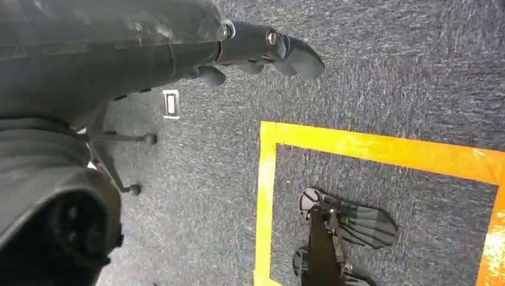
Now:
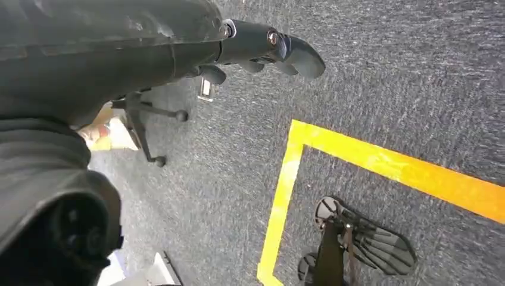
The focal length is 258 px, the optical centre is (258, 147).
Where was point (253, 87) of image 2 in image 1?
[218, 97]
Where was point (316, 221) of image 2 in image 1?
[301, 214]
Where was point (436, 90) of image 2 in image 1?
[384, 71]
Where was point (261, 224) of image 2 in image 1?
[249, 230]
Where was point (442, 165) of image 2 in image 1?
[402, 136]
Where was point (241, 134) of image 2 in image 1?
[214, 145]
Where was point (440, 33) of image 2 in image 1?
[377, 20]
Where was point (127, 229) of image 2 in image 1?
[110, 270]
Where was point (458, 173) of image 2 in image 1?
[417, 141]
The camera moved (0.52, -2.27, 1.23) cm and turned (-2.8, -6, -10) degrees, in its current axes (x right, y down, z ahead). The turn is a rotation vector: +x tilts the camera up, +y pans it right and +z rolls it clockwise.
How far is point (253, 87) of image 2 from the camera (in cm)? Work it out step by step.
Same point in image 1: (218, 97)
Lens distortion: small
With the camera's turn undone = (218, 97) rotated by (2.8, 6, 10) degrees = (255, 80)
Shift in y = 80 - 87 = -7 px, too small to triangulate
Depth by eye ≈ 76.2 cm
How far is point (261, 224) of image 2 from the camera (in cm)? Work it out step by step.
Same point in image 1: (249, 230)
Lens distortion: small
With the camera's turn undone = (249, 230) rotated by (2.8, 6, 10) degrees = (263, 216)
Shift in y = 216 - 224 = -8 px, too small to triangulate
Depth by eye ≈ 80.0 cm
